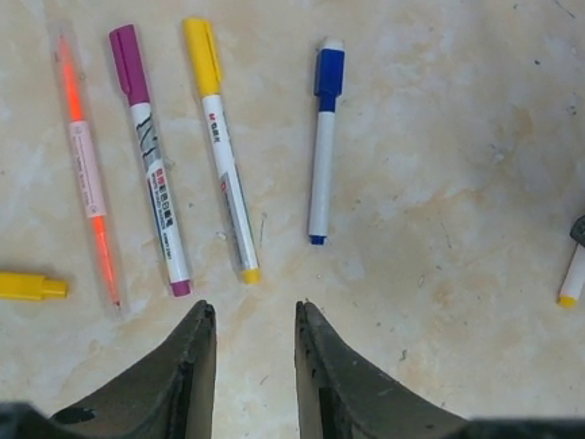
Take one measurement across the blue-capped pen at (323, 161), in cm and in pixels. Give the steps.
Real size: about 11.0 cm
Endpoints: (318, 245), (331, 40)
Size in pixels = sqrt((331 - 318)^2 + (245 - 40)^2) = 205 px
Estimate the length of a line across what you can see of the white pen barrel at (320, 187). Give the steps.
Real size: about 6.7 cm
Endpoints: (317, 237), (327, 112)
Size in pixels = sqrt((327 - 317)^2 + (237 - 112)^2) = 125 px
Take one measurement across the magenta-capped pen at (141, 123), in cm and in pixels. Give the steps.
Real size: about 13.8 cm
Endpoints: (120, 27), (180, 294)
Size in pixels = sqrt((180 - 120)^2 + (294 - 27)^2) = 274 px
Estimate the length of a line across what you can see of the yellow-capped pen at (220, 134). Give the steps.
Real size: about 14.0 cm
Endpoints: (195, 18), (254, 283)
Size in pixels = sqrt((254 - 195)^2 + (283 - 18)^2) = 271 px
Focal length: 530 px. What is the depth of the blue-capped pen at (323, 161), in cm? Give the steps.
Distance from the camera = focal length * real size / size in pixels = 530 * 11.0 / 205 = 28.4 cm
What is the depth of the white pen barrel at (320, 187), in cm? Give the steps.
Distance from the camera = focal length * real size / size in pixels = 530 * 6.7 / 125 = 28.4 cm
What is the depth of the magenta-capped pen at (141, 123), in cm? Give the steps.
Distance from the camera = focal length * real size / size in pixels = 530 * 13.8 / 274 = 26.7 cm
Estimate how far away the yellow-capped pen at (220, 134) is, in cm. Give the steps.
Distance from the camera = focal length * real size / size in pixels = 530 * 14.0 / 271 = 27.4 cm
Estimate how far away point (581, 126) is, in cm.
31.4
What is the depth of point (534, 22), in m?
0.310
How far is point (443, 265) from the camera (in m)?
0.300
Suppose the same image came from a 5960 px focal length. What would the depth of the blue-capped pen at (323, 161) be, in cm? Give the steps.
Distance from the camera = focal length * real size / size in pixels = 5960 * 11.0 / 205 = 319.8 cm
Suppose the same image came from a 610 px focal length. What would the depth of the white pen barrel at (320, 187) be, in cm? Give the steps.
Distance from the camera = focal length * real size / size in pixels = 610 * 6.7 / 125 = 32.7 cm
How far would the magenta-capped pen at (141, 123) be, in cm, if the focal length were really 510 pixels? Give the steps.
Distance from the camera = focal length * real size / size in pixels = 510 * 13.8 / 274 = 25.7 cm
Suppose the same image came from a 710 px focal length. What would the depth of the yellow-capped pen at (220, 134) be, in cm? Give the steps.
Distance from the camera = focal length * real size / size in pixels = 710 * 14.0 / 271 = 36.7 cm
